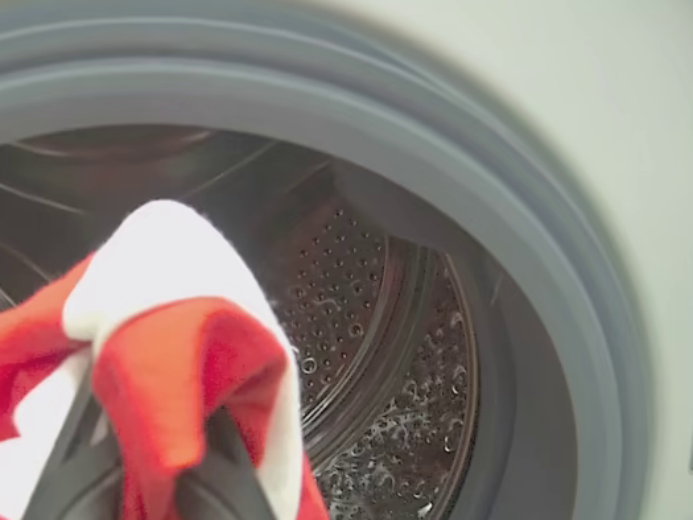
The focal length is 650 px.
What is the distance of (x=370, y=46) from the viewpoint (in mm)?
152

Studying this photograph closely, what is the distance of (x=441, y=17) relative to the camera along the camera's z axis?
0.516 ft

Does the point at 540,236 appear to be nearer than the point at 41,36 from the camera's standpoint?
No

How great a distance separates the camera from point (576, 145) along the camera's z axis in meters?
0.18

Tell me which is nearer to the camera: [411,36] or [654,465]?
[411,36]

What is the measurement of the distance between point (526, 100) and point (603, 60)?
0.02 metres

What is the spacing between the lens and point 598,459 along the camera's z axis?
216 mm

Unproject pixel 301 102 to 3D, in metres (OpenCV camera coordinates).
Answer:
(-0.010, -0.035, 0.148)

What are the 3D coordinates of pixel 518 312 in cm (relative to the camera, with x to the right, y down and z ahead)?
(4.4, 1.4, 19.3)

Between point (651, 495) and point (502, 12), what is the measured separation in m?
0.16

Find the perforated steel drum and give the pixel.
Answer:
(396, 349)

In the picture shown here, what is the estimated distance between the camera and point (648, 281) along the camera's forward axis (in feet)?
0.67

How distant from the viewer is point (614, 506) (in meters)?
0.23

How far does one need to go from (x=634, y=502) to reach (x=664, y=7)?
0.479ft

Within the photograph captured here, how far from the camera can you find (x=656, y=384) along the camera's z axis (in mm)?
218

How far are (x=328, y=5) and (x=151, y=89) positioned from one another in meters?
0.04

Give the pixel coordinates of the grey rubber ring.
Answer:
(555, 321)

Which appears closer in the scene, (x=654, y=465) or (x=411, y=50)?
(x=411, y=50)

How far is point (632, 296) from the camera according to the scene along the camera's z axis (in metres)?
0.20
